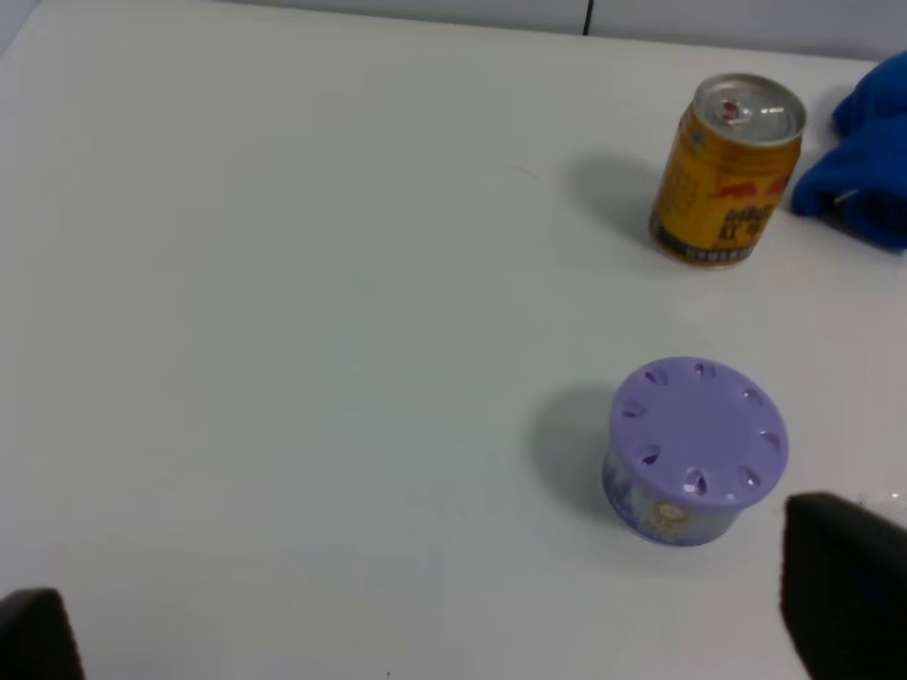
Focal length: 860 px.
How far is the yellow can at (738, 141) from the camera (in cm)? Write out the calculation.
Physical size ~ 10.9 cm
Edges: (698, 262), (760, 76)
Size in pixels = sqrt((760 - 698)**2 + (262 - 76)**2) = 196 px
Depth = focal length * physical size / size in pixels = 860 * 10.9 / 196 = 47.8 cm
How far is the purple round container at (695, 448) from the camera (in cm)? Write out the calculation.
Physical size ~ 8.7 cm
Edges: (618, 514), (751, 381)
Size in pixels = sqrt((751 - 618)**2 + (514 - 381)**2) = 188 px
Depth = focal length * physical size / size in pixels = 860 * 8.7 / 188 = 39.8 cm
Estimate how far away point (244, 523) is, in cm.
39.0
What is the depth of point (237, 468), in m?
0.408
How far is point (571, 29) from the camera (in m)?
0.679
